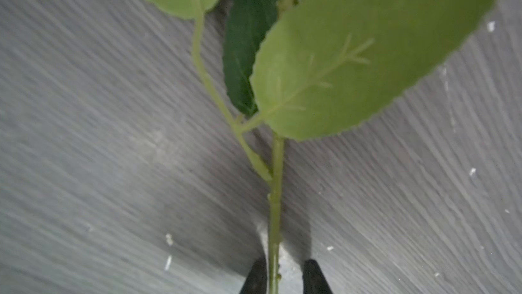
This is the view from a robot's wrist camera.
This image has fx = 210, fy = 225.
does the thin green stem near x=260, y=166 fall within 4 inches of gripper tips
yes
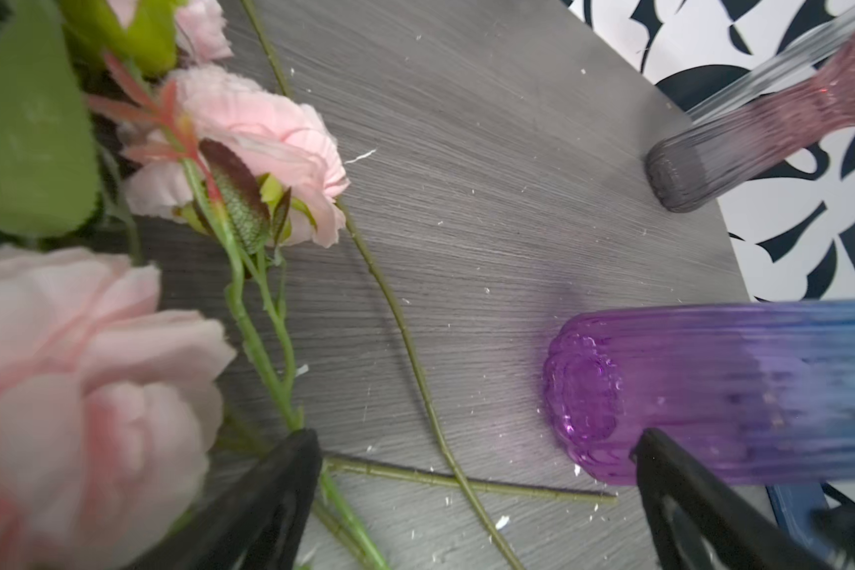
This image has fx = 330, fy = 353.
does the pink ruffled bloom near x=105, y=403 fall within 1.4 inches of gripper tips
no
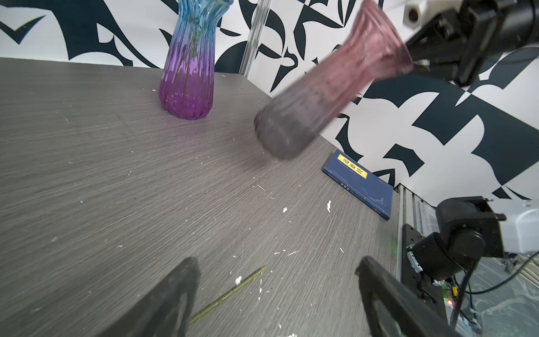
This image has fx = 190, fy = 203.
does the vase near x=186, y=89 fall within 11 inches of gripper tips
no
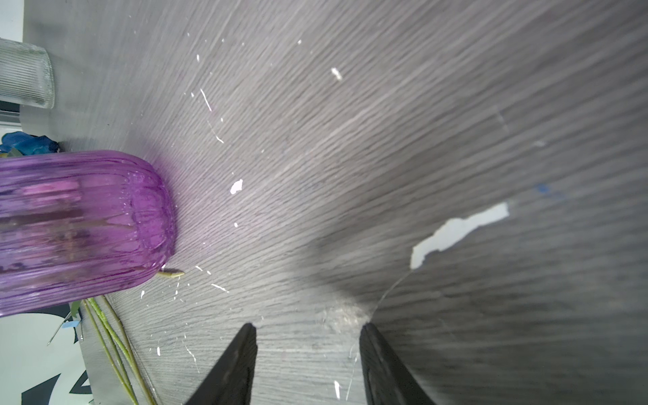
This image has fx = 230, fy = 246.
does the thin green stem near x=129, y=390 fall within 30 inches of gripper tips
yes
